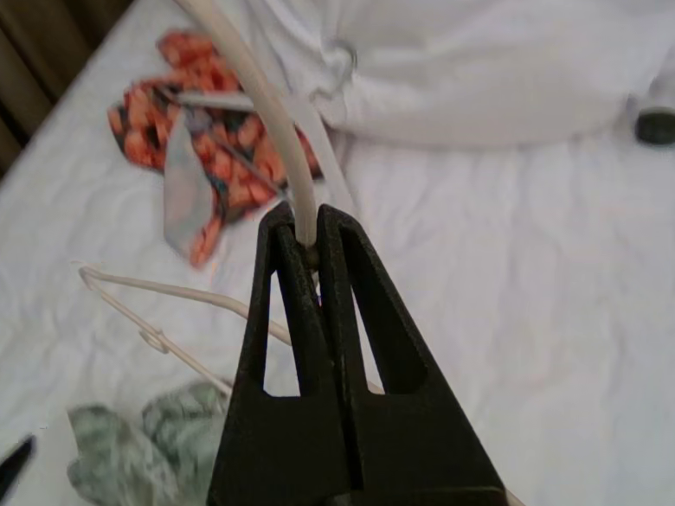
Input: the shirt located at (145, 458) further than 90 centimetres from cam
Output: No.
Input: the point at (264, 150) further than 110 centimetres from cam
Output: No.
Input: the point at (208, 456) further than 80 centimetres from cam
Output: No.
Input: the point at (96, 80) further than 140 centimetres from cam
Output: No.
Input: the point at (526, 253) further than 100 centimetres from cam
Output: No.
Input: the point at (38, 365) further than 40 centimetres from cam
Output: Yes.
